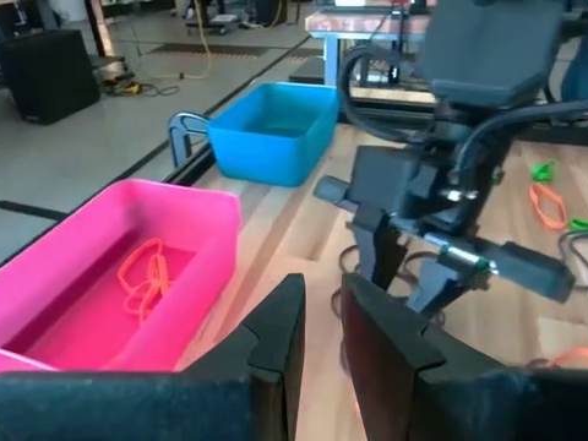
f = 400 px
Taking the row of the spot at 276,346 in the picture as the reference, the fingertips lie above it.
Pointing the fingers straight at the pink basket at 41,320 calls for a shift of 20.1 cm left and 11.6 cm down.
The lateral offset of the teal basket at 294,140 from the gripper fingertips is 0.7 cm left.
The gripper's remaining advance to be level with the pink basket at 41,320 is 16.0 cm.
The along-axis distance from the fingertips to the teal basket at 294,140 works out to 33.7 cm.
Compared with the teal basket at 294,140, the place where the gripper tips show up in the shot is lower.
